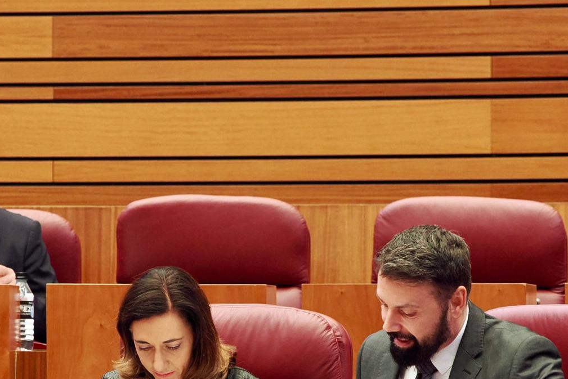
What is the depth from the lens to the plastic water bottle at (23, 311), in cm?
787.3
